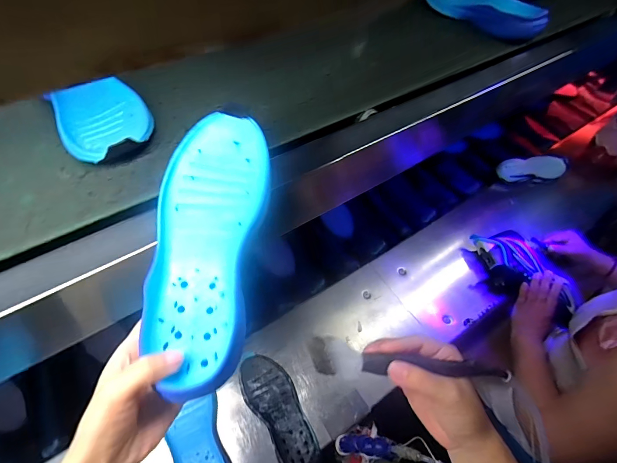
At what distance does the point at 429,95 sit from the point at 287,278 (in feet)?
1.554

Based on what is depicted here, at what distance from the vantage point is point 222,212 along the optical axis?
325 millimetres

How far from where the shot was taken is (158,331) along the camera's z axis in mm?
280

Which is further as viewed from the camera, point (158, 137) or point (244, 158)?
point (158, 137)

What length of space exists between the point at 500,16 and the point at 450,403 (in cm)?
64.0

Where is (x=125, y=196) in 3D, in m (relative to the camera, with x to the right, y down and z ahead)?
(-0.189, -0.036, 0.360)

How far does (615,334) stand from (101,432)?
0.695 m

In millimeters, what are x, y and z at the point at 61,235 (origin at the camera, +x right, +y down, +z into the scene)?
(-233, 4, 329)

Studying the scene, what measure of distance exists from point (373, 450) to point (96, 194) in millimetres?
486

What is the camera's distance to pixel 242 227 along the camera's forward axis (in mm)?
318

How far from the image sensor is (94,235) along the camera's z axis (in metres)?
0.330

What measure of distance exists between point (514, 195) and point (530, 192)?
0.054 metres

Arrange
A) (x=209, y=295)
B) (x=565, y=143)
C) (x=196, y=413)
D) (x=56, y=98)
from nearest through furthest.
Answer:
(x=209, y=295)
(x=56, y=98)
(x=196, y=413)
(x=565, y=143)

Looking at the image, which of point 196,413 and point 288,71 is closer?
point 288,71

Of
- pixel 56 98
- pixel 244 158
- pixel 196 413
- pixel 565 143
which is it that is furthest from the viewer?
pixel 565 143

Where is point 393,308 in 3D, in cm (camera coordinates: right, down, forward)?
(17.9, 16.3, 73.6)

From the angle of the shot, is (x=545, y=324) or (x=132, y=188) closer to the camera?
(x=132, y=188)

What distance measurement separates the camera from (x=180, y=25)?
51.3cm

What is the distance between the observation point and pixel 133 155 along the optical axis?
0.388 m

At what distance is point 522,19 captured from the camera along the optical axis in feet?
1.917

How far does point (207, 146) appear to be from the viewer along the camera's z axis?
335 mm

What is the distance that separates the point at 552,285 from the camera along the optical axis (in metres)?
0.741

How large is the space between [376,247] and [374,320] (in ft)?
0.736
